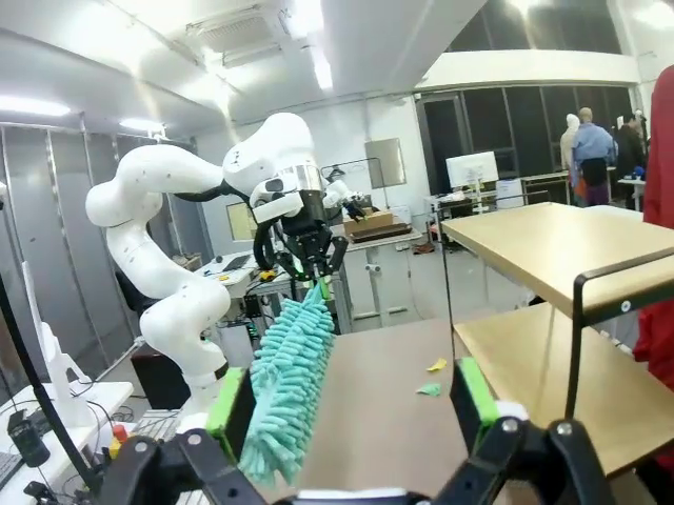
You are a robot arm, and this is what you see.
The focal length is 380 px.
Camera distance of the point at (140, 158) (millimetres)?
about 720 mm
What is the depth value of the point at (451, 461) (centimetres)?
about 51.4 cm
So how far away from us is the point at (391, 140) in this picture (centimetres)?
about 583.1 cm
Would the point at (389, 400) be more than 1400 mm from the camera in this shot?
no
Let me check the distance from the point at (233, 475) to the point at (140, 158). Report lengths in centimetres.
about 80.2 cm
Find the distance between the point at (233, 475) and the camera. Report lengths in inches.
about 3.2 in
